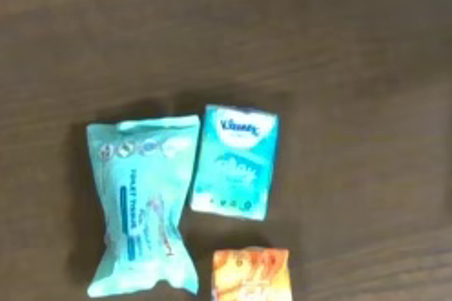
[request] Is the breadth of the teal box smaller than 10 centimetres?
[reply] Yep.
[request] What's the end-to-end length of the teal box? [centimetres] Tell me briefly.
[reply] Looks like 7.4 centimetres.
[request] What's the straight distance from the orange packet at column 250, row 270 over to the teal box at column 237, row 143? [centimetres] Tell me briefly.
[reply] Straight line: 8.9 centimetres.
